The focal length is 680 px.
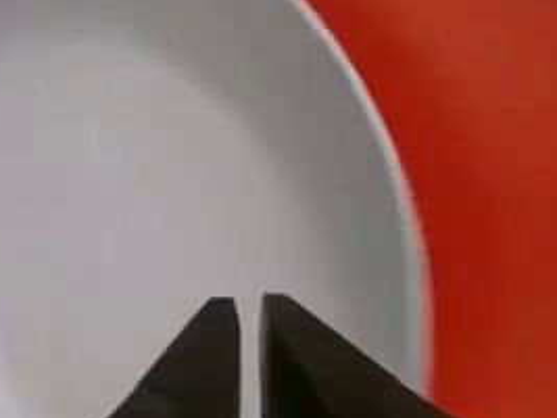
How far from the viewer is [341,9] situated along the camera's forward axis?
8.32 inches

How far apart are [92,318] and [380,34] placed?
15.9cm

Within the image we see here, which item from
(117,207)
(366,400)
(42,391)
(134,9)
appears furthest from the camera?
(42,391)

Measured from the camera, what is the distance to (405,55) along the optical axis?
204 millimetres

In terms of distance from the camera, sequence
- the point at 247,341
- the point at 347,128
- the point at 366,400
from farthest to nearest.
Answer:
1. the point at 347,128
2. the point at 247,341
3. the point at 366,400

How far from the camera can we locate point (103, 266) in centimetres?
26.7

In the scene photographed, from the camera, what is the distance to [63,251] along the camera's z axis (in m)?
0.278

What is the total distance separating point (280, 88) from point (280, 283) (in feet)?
0.211

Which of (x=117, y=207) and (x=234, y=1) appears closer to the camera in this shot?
(x=234, y=1)

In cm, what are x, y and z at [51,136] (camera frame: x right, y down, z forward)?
(-9.5, -3.0, 27.1)

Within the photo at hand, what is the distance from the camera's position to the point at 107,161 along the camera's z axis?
0.848 ft

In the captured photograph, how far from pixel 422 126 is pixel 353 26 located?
0.037 metres

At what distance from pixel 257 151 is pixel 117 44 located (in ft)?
0.231

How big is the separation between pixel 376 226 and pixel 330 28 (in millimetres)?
67

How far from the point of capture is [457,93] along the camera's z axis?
19.9cm

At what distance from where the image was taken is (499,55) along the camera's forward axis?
193 millimetres

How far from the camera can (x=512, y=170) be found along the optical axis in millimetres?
195

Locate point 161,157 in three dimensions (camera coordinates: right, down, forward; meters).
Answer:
(-0.043, -0.019, 0.246)

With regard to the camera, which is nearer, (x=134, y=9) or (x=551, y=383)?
(x=551, y=383)

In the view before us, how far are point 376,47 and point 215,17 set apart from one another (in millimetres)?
50

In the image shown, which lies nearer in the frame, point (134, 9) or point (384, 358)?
point (384, 358)

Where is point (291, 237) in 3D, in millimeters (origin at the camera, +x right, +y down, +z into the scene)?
(3, 9, 223)

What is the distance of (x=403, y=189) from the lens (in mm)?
170
